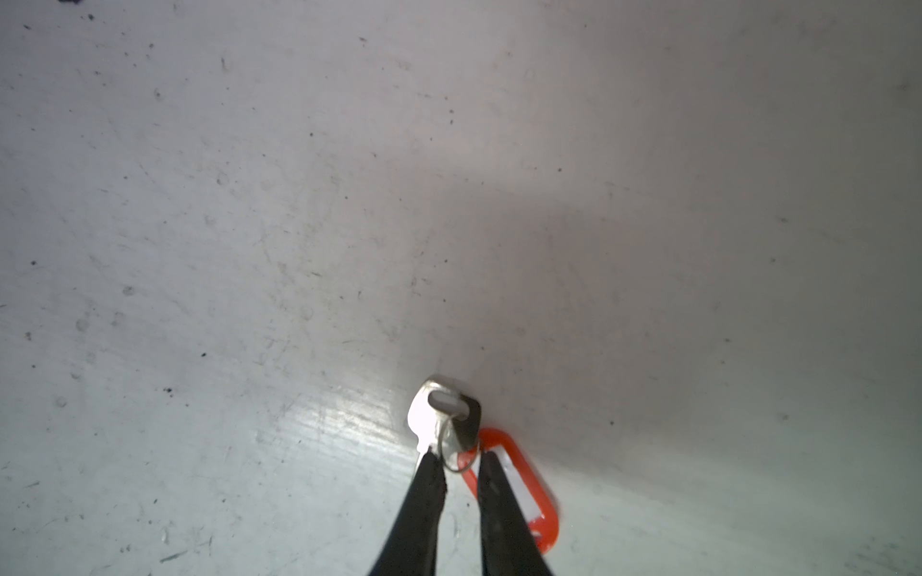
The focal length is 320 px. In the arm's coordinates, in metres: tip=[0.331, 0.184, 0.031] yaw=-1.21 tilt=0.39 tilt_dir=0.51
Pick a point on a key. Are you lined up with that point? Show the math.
Key: pixel (434, 414)
Going straight down, the gripper lands at: (459, 433)
Gap right in the picture: about -0.009 m
Gap up in the picture: about 0.007 m
Picture right, in the arm's axes = (cos(yaw), sin(yaw)) = (cos(-1.21), sin(-1.21)) = (0.353, -0.936)
Picture up, in the arm's axes = (-sin(yaw), cos(yaw)) = (0.936, 0.353)
Move = gap right * picture right + gap up * picture up = -0.009 * (0.353, -0.936) + 0.007 * (0.936, 0.353) = (0.003, 0.011) m
Target = tip + move = (0.331, 0.184) + (0.003, 0.011) = (0.334, 0.195) m
Distance to move = sqrt(0.003^2 + 0.011^2) = 0.011 m
Lined up (within 0.02 m)? 0.011 < 0.02, so yes
